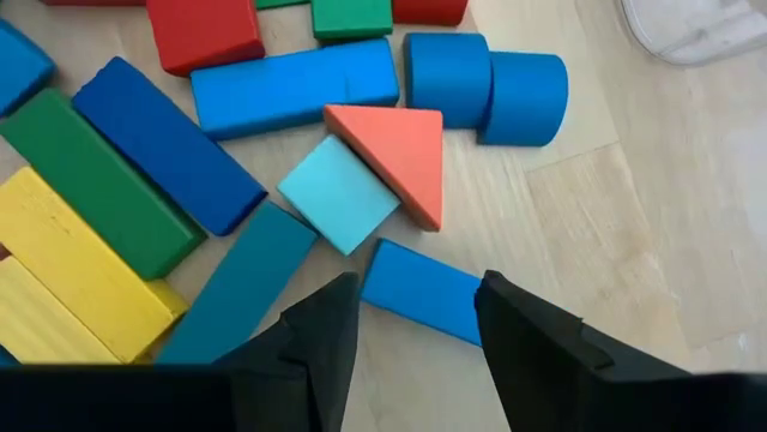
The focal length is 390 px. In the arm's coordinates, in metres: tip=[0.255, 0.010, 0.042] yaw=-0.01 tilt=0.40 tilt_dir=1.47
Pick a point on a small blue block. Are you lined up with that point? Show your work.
Small blue block: at (418, 289)
Spot straight below the gripper: (409, 271)
Offset right in the image ≈ 0.003 m
Offset up in the image ≈ -0.007 m
Image right, in the arm's axes = (cos(yaw), sin(yaw)) = (cos(-0.01), sin(-0.01)) = (1.000, -0.010)
Image up, in the arm's axes = (-sin(yaw), cos(yaw)) = (0.010, 1.000)
Move = offset right · image right + offset up · image up = 0.003 · (1.000, -0.010) + (-0.007) · (0.010, 1.000) = (0.003, -0.007) m
Target = tip + move = (0.255, 0.010) + (0.003, -0.007) = (0.258, 0.003) m
Distance to move = √(0.003² + (-0.007)²) = 0.008 m
Lined up (within 0.02 m)? 0.008 < 0.02, so yes
